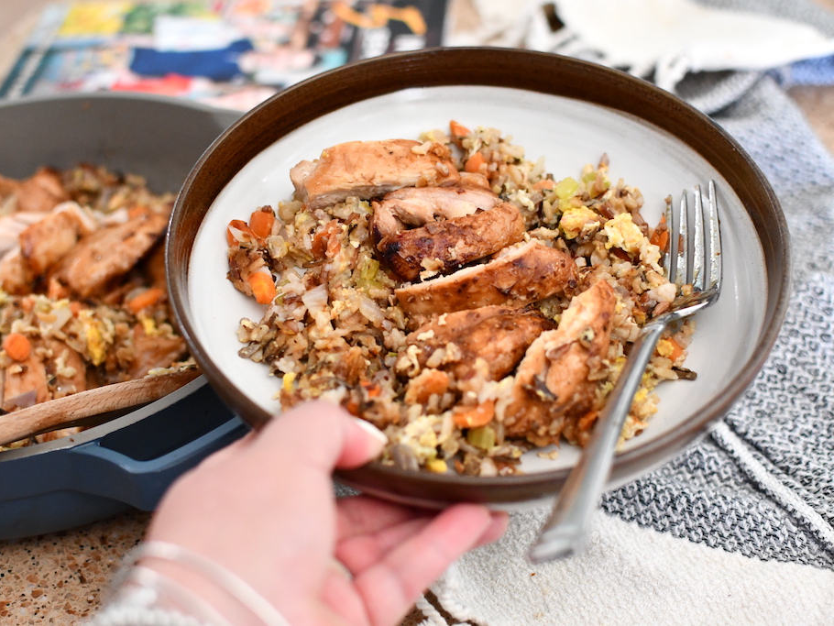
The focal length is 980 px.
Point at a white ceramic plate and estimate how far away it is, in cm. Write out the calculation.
Position in the image: (565, 155)
Opposite edges: (180, 202), (785, 248)
Size in the image = √((785 - 180)² + (248 - 202)²) = 607 px
Real size ≈ 26.5 cm
Depth = focal length · real size / size in the image = 980 · 26.5 / 607 = 42.8 cm
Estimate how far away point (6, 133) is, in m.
0.59
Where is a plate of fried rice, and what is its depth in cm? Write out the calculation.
Position in the image: (473, 264)
Opposite edges: (168, 245), (783, 287)
Size in the image = √((783 - 168)² + (287 - 245)²) = 616 px
Real size ≈ 25.2 cm
Depth = focal length · real size / size in the image = 980 · 25.2 / 616 = 40.1 cm
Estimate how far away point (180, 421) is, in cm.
40.4
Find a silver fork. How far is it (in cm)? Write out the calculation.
Position in the image: (621, 397)
Opposite edges: (548, 560), (714, 186)
Size in the image = √((714 - 548)² + (560 - 186)²) = 409 px
Real size ≈ 14.3 cm
Depth = focal length · real size / size in the image = 980 · 14.3 / 409 = 34.3 cm
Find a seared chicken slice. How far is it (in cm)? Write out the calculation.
Position in the image: (495, 282)
Opposite edges: (400, 303), (574, 264)
Size in the image = √((574 - 400)² + (303 - 264)²) = 178 px
Real size ≈ 7.1 cm
Depth = focal length · real size / size in the image = 980 · 7.1 / 178 = 39.1 cm
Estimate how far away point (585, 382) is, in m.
0.36
